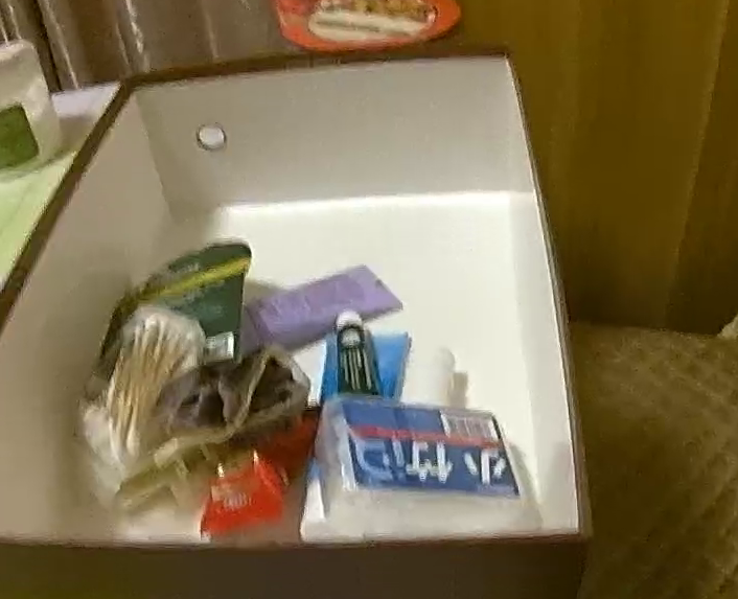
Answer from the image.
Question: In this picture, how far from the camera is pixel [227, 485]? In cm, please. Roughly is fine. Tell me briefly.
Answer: Pixel [227, 485] is at a depth of 35 centimetres.

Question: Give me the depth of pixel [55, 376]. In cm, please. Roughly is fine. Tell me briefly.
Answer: Seen from the camera, pixel [55, 376] lies at a depth of 37 centimetres.

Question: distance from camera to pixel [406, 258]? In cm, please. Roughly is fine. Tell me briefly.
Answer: From the lens, pixel [406, 258] is about 49 centimetres away.

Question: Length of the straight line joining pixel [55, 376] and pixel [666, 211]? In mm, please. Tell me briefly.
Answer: Straight-line distance, pixel [55, 376] to pixel [666, 211]: 718 millimetres.

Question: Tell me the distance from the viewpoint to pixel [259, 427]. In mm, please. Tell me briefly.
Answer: Pixel [259, 427] sits 342 millimetres from the camera.

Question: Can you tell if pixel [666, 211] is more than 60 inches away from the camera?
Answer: no

